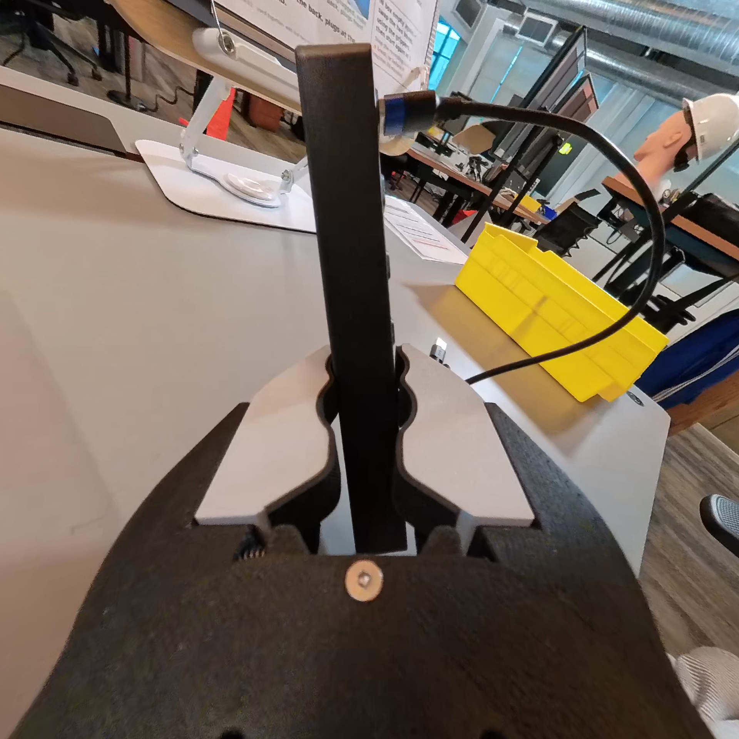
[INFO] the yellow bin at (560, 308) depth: 41.2 cm
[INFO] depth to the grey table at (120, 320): 19.5 cm
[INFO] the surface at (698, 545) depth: 166.6 cm
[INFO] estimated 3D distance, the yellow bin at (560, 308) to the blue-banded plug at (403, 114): 39.7 cm
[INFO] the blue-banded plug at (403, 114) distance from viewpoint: 9.7 cm
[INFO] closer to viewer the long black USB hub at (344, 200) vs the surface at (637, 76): the long black USB hub at (344, 200)
